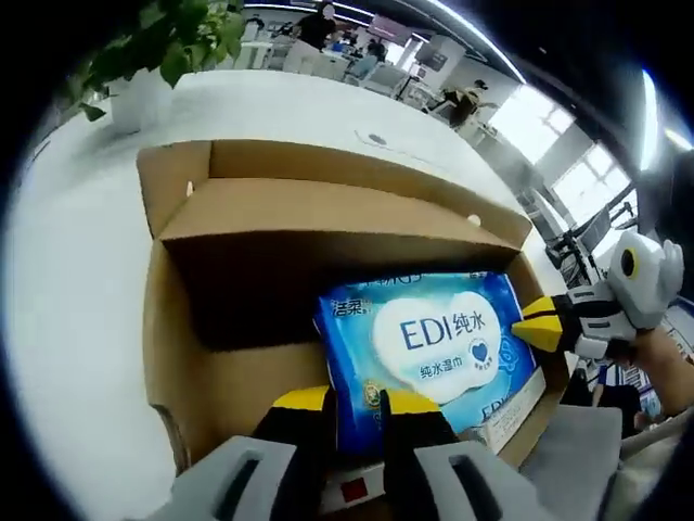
Comparing the spot at pixel (372, 229) and the spot at pixel (458, 125), the smaller distance from the camera belongs to the spot at pixel (372, 229).
Comparing the spot at pixel (335, 192) and the spot at pixel (445, 116), the smaller distance from the camera belongs to the spot at pixel (335, 192).
Comparing the spot at pixel (297, 126) and the spot at pixel (172, 215), the smaller distance from the camera belongs to the spot at pixel (172, 215).
From the lens, the spot at pixel (521, 266) is about 20 cm away.
The spot at pixel (172, 215) lies at a distance from the spot at pixel (458, 125) of about 313 cm.
The spot at pixel (297, 126) and the spot at pixel (445, 116) sit about 275 cm from each other.
The actual distance between the spot at pixel (335, 192) and the spot at pixel (372, 229) is close to 9 cm.
